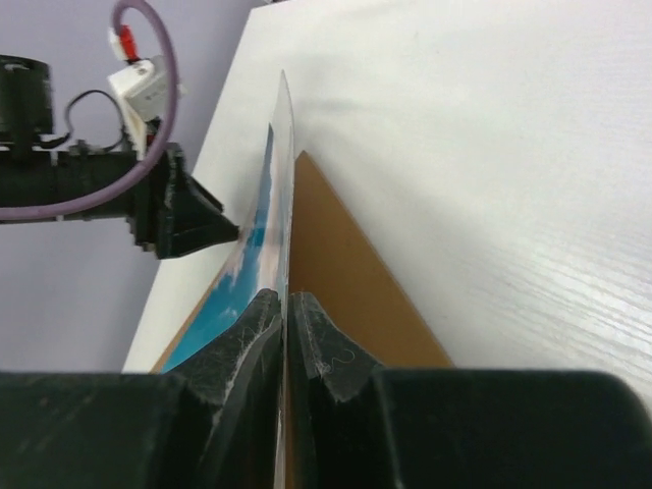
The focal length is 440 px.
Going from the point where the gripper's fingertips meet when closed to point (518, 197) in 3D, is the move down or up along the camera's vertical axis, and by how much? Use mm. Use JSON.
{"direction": "up", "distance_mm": 44}

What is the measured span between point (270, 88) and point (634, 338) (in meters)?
0.401

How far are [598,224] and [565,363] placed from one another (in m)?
0.067

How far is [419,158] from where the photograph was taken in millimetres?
304

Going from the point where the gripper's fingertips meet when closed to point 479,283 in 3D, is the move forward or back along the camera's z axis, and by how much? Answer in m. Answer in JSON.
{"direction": "forward", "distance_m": 0.104}

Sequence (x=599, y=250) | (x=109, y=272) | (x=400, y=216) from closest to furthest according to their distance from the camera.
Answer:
(x=599, y=250), (x=400, y=216), (x=109, y=272)

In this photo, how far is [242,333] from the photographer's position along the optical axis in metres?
0.100

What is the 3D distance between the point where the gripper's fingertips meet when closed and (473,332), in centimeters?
14.0

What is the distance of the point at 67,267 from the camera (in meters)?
0.561

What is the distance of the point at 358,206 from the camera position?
13.17 inches

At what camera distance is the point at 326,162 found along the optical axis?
37.5cm

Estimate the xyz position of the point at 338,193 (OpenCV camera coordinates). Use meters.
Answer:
(0.009, -0.041, 0.355)

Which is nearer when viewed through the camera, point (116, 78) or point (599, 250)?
point (599, 250)

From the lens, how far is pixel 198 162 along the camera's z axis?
578 millimetres

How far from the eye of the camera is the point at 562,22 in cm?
25.4

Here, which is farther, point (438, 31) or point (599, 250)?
point (438, 31)

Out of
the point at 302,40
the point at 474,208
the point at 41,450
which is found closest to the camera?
the point at 41,450

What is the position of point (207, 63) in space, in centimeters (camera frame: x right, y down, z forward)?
(-16.2, -24.6, 58.8)

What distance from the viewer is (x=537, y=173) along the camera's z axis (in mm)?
244

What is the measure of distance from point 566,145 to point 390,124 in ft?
0.418

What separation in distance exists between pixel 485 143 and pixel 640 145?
0.078 metres

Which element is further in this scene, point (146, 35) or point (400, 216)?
point (146, 35)

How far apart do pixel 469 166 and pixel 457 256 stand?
0.183 ft

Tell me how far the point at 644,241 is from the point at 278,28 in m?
0.432

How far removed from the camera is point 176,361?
19.12 inches

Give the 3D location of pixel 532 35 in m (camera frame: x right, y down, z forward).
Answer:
(0.120, -0.123, 0.266)

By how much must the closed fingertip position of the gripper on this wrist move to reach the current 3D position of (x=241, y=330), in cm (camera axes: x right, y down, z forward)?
(-0.5, 0.2, -4.7)
